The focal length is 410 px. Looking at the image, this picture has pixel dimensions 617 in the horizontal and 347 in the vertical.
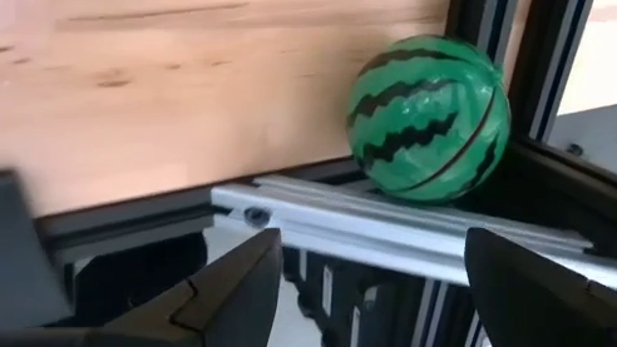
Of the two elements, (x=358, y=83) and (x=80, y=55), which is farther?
(x=358, y=83)

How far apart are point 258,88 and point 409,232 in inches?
2.88

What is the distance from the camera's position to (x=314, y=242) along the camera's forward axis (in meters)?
0.148

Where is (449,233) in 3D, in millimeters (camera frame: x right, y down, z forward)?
(48, 20, 134)

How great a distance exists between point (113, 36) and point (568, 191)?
155 mm

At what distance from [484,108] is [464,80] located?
1.1cm

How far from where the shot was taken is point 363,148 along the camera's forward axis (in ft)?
0.462

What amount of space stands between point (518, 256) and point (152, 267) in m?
0.133

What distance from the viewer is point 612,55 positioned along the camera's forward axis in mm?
227

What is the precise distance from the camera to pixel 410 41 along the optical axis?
0.449 feet

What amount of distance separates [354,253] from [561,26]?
0.463ft

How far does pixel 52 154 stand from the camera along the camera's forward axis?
0.130 meters

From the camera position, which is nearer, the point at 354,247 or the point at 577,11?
the point at 354,247

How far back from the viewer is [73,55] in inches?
4.72

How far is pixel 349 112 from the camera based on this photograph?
14.6 centimetres

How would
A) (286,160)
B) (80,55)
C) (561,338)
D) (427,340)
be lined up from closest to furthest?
1. (561,338)
2. (80,55)
3. (286,160)
4. (427,340)

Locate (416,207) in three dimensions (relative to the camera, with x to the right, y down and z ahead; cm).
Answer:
(4.0, 1.2, 14.7)

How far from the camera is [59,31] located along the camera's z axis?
0.116 m

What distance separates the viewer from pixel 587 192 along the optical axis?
131mm

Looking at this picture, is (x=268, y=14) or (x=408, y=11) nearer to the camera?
(x=268, y=14)

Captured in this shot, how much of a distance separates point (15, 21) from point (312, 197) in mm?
100

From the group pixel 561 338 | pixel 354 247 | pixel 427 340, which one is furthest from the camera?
pixel 427 340

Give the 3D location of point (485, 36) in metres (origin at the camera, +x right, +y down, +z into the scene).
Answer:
(0.071, -0.055, 0.157)
